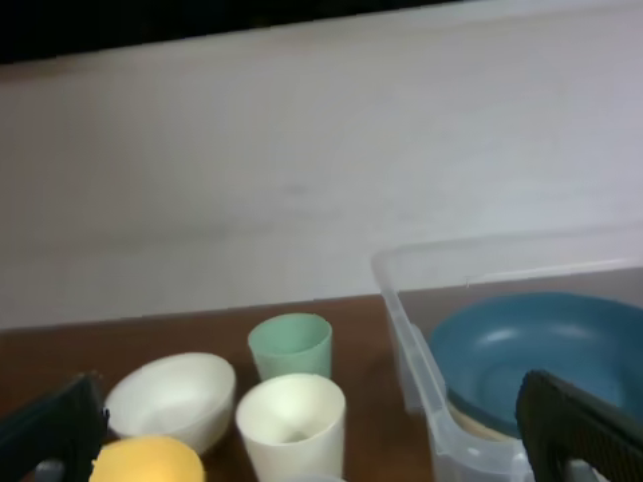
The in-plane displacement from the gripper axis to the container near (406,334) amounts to 2 in right and 5 in down.
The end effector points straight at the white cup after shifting 1 in left and 8 in down.
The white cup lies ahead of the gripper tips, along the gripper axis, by 7 in.
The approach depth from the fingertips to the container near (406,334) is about 7 in.
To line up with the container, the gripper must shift right.
